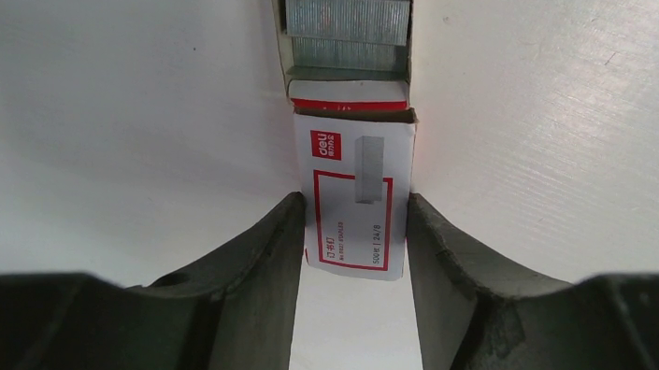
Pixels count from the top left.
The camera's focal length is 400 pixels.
In this picture, how far from the camera is the box at pixel x=355, y=146? Reply in plain English.
The camera sees the box at pixel x=355, y=146 at a depth of 125 millimeters.
Follow the gripper's pointing line: does it get within 20 millimeters of the box at pixel x=355, y=146? Reply YES or NO.
NO.
